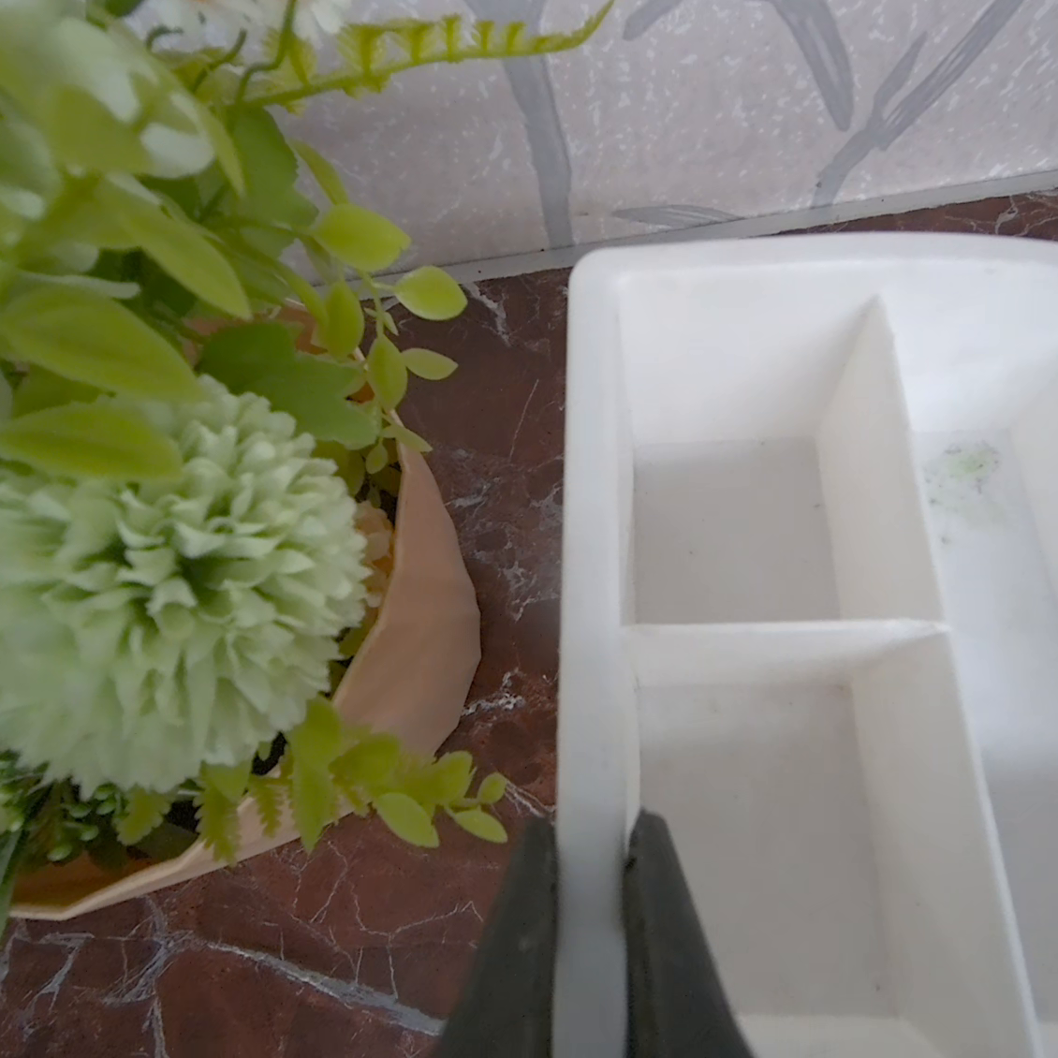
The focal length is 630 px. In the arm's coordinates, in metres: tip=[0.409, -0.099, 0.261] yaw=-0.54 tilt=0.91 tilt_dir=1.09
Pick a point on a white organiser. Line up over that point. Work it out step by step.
White organiser: pixel (1021, 673)
Going straight down, the gripper lands at: (596, 849)
Offset right in the picture ≈ 0.095 m
Offset up in the picture ≈ 0.031 m
Picture right, in the arm's axes = (cos(yaw), sin(yaw)) = (cos(-0.54), sin(-0.54)) = (0.858, -0.514)
Picture up, in the arm's axes = (-sin(yaw), cos(yaw)) = (0.514, 0.858)
Move = offset right · picture right + offset up · picture up = 0.095 · (0.858, -0.514) + 0.031 · (0.514, 0.858) = (0.097, -0.022) m
Goal = tip + move = (0.409, -0.099) + (0.097, -0.022) = (0.506, -0.121) m
Length of the move = √(0.097² + (-0.022)²) = 0.099 m
Lined up before moving (within 0.02 m)? 0.099 ≥ 0.02, so no
